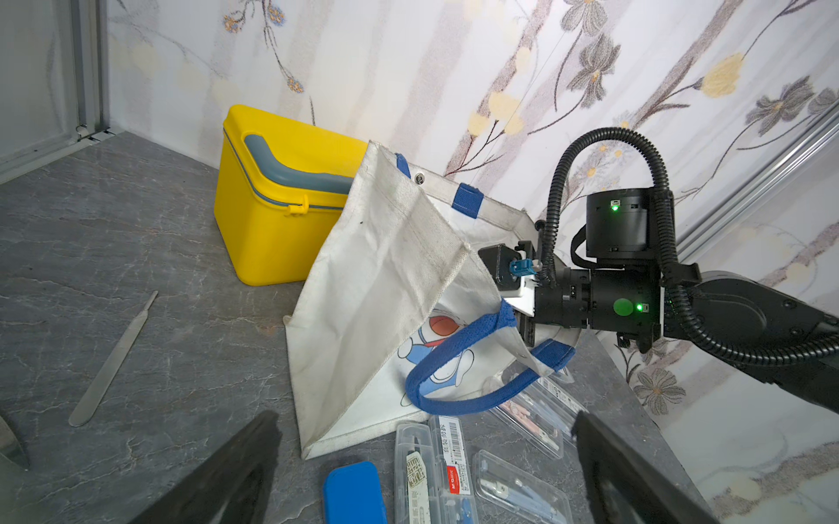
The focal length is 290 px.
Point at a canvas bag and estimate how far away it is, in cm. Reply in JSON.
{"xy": [397, 275], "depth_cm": 20.8}
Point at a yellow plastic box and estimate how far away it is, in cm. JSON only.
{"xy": [289, 164], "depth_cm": 30.3}
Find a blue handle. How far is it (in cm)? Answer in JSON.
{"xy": [555, 353], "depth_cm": 30.7}
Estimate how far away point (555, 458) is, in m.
0.42
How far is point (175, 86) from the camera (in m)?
0.44
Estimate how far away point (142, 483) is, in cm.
20.5
